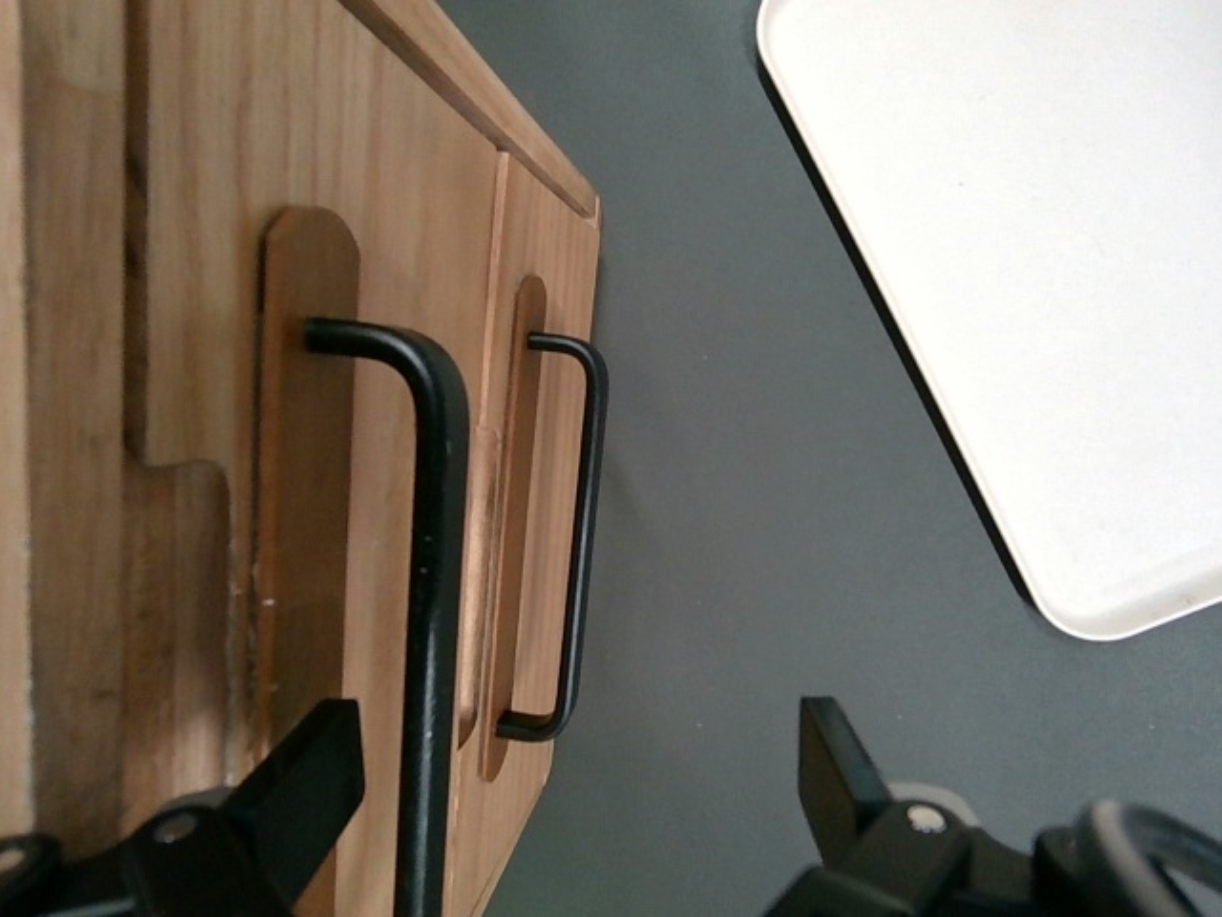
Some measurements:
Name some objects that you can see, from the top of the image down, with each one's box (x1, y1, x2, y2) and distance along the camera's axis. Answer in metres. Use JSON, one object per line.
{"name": "white tray", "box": [758, 0, 1222, 640], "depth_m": 0.366}
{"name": "wooden cabinet", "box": [0, 0, 600, 915], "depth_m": 0.109}

